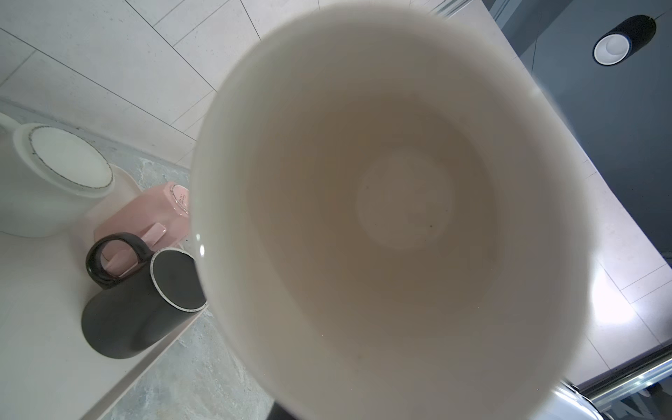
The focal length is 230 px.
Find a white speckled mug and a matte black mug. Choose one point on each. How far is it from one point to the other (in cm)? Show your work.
White speckled mug: pixel (54, 182), depth ≈ 21.6 cm
Matte black mug: pixel (138, 317), depth ≈ 23.3 cm
Difference in the image plane ≈ 13.9 cm
Depth difference = 23.3 − 21.6 = 1.7 cm
Distance = √(difference in the image plane² + depth difference²) = √(13.9² + 1.7²) = 14.0 cm
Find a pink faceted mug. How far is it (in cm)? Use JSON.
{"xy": [145, 215], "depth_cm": 29.0}
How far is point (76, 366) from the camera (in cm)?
22.1
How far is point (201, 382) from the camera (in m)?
0.326
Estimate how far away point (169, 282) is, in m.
0.248
